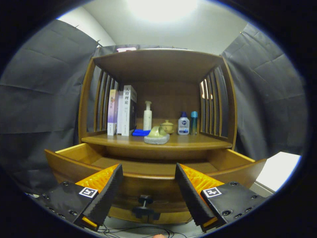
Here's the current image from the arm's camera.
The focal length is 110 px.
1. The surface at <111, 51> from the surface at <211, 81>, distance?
146.5 cm
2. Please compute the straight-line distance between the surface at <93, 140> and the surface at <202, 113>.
59.7 cm
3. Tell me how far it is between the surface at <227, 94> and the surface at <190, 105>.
33.6 cm
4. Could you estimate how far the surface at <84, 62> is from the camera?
89.3 cm
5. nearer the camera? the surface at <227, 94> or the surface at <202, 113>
the surface at <227, 94>
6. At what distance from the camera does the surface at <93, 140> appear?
32.3 cm
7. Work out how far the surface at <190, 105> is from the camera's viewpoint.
66.9 cm
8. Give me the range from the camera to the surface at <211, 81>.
47.8 cm
